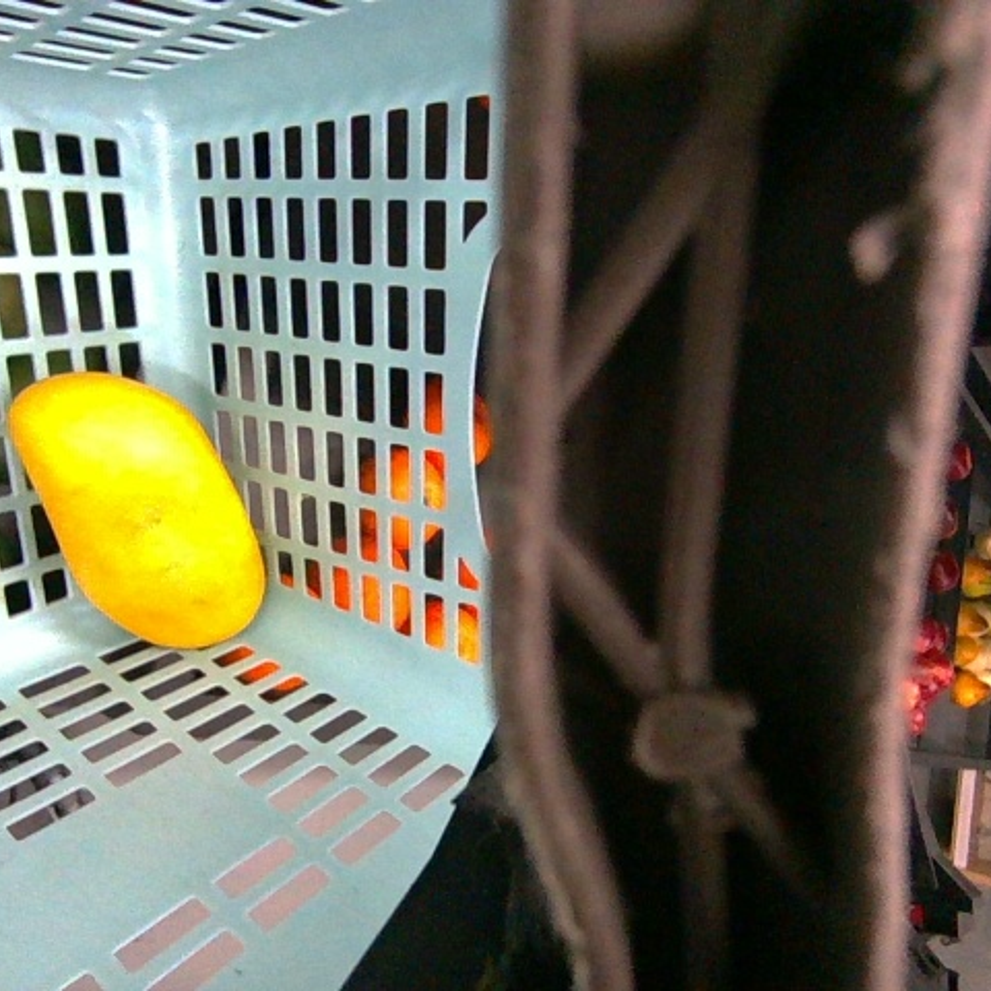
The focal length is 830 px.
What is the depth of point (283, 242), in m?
0.27
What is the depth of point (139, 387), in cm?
28.0
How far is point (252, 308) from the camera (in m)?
0.29
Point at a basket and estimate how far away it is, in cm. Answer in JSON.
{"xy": [215, 201], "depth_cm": 28.4}
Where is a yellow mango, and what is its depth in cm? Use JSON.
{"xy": [143, 504], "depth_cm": 27.3}
